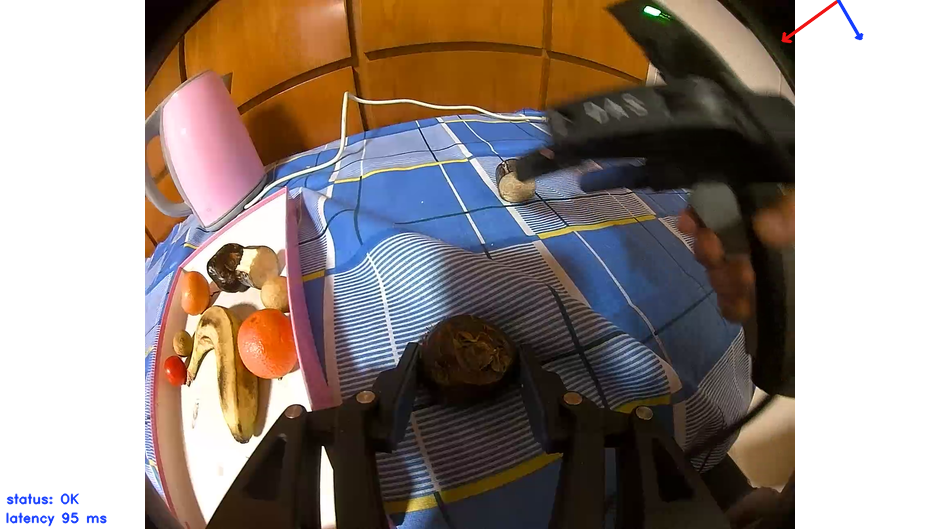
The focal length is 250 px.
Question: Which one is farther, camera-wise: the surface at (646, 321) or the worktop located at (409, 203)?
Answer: The worktop located at (409, 203) is the more distant one.

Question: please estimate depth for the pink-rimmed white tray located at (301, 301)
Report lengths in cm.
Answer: 13.2 centimeters.

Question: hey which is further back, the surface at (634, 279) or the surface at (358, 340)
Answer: The farther one is the surface at (634, 279).

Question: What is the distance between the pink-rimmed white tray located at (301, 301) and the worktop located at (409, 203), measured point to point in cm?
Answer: Close to 13.2 centimeters.

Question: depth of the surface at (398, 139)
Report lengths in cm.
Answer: About 32.8 centimeters.

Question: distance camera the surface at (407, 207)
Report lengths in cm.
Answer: It's about 21.3 centimeters away.

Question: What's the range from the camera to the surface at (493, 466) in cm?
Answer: The surface at (493, 466) sits about 9.0 centimeters away.

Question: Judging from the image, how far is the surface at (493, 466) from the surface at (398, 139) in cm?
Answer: About 40.3 centimeters apart.

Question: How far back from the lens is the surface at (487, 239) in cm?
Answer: Around 18.7 centimeters.

